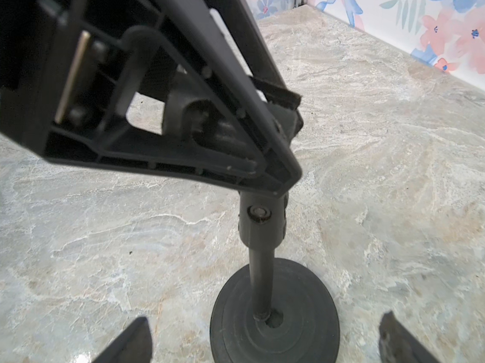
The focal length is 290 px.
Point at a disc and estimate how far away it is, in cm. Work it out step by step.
Position in the image: (274, 358)
Edge pixels: (211, 351), (338, 318)
Apparent span = √((338 − 211)² + (351 − 318)²) = 131 px
Real span ≈ 11.3 cm
Distance = focal length × real span / apparent span = 290 × 11.3 / 131 = 25.0 cm
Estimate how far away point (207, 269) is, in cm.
29.5
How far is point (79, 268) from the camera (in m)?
0.301
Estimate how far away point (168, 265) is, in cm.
30.0
